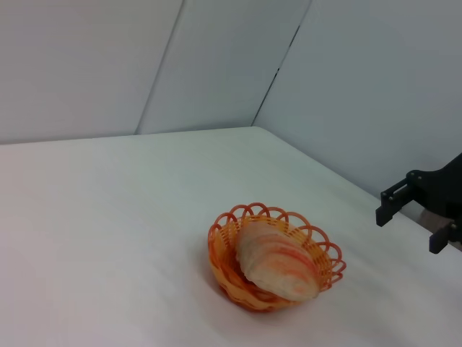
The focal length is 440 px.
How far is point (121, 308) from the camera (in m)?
0.336
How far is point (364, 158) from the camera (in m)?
0.862
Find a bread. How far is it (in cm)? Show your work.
Pixel: (278, 264)
Opposite edges: (238, 235), (317, 293)
Span in pixels = √((317 − 238)² + (293 − 235)²) = 98 px
Physical span ≈ 8.9 cm
Depth = focal length × physical span / span in pixels = 440 × 8.9 / 98 = 40.0 cm
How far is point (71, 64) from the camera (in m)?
0.480
